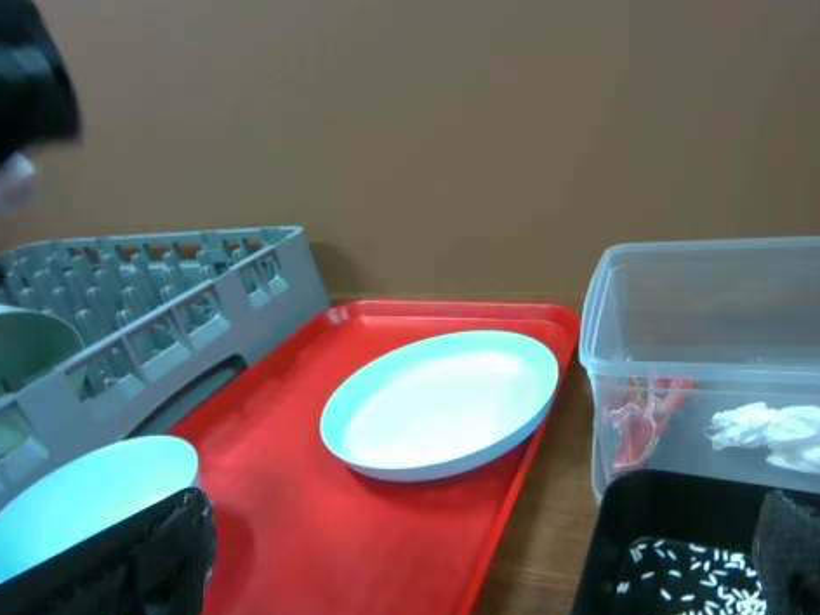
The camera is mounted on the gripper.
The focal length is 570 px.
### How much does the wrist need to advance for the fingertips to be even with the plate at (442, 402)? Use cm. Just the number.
31.5

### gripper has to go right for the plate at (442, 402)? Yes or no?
no

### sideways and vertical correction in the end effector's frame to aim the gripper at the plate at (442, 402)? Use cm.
left: 3.7 and down: 18.7

